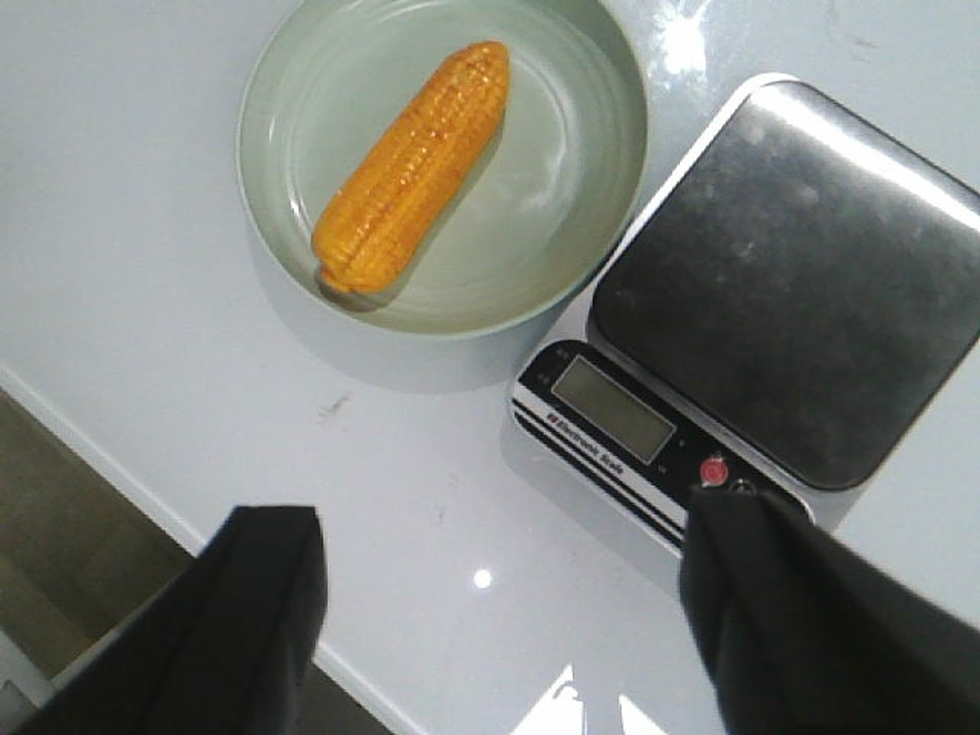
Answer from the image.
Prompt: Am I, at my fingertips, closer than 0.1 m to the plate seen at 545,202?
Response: Nope.

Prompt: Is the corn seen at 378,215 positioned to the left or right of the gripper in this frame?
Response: Left.

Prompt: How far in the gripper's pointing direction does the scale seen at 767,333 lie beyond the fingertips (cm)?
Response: 20.1 cm.

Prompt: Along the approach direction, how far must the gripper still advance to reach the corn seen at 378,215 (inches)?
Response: 9.3 in.

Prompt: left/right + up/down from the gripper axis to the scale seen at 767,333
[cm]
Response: 11.3 cm right / 3.3 cm down.

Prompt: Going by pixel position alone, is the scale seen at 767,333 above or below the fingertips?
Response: Above.

